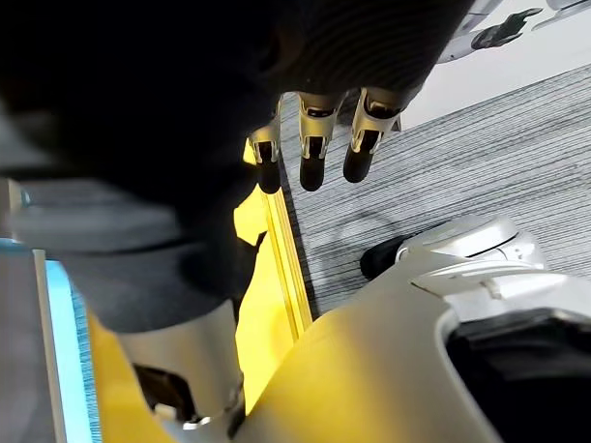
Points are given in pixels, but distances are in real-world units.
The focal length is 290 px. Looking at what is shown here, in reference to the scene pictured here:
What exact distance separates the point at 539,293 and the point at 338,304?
49.7 centimetres

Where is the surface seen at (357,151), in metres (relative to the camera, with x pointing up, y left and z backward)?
(0.040, -0.035, -0.168)

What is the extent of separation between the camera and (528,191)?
49.1 centimetres

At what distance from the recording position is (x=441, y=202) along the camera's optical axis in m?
0.53

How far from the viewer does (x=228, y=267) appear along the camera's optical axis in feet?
0.22

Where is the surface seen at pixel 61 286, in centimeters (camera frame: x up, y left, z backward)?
(-18.0, 64.5, -77.2)

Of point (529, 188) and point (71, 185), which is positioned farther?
point (529, 188)

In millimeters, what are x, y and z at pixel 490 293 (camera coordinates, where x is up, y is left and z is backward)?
(-29, -79, -118)

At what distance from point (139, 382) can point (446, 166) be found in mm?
575

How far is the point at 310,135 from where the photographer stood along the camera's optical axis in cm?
16.9

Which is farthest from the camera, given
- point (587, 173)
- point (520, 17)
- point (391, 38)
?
point (587, 173)

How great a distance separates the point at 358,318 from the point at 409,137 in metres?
0.52

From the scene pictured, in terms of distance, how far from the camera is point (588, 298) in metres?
0.11

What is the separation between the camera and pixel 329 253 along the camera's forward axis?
1.985 feet

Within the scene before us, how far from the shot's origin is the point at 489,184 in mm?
510

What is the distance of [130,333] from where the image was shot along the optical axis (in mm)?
62

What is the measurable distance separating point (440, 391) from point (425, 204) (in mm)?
524

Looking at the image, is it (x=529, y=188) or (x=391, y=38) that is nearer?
(x=391, y=38)

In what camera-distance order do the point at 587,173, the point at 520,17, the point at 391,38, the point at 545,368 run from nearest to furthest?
the point at 391,38
the point at 545,368
the point at 520,17
the point at 587,173

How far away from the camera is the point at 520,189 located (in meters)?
0.49

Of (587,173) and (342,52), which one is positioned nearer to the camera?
(342,52)

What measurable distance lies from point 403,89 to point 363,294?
9.6 centimetres

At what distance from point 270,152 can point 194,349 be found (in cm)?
11.5
